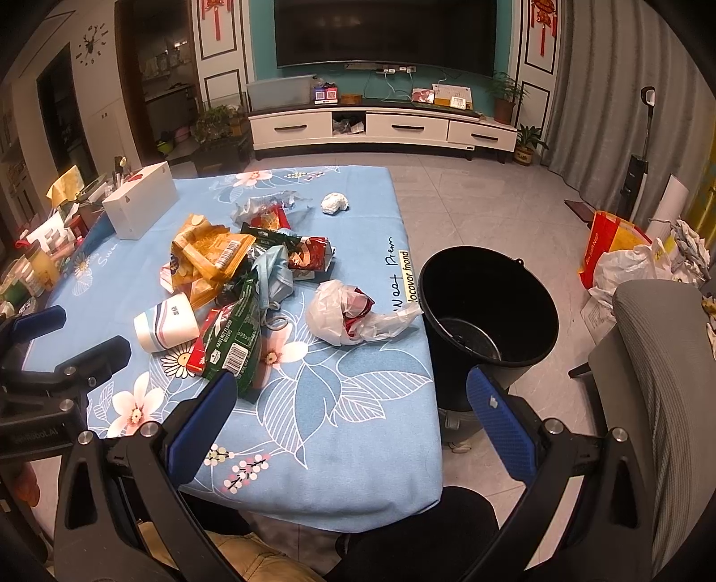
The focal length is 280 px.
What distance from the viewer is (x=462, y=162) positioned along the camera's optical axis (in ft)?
5.935

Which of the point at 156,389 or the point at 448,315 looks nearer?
the point at 156,389

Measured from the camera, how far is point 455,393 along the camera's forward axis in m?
0.363

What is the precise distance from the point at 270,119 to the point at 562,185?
2.388 metres

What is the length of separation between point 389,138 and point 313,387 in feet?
6.313

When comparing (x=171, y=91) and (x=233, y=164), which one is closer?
(x=233, y=164)

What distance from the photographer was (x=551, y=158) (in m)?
1.869

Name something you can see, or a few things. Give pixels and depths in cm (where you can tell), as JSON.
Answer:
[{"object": "grey chair", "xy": [662, 381]}, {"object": "black bucket", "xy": [488, 313], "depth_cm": 46.7}]

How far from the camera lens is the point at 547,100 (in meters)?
1.545

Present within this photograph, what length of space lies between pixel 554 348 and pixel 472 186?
1152 mm

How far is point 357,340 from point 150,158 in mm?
3232

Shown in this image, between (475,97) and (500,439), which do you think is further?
(475,97)

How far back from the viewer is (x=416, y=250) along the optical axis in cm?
109.7

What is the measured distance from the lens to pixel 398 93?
1.718 metres

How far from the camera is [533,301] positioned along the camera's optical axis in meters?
0.385

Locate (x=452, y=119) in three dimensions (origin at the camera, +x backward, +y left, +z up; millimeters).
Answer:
(-1620, -706, 1235)

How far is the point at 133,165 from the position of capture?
1.978 metres

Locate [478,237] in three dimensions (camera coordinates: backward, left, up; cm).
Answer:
(-116.0, -56.8, 24.4)
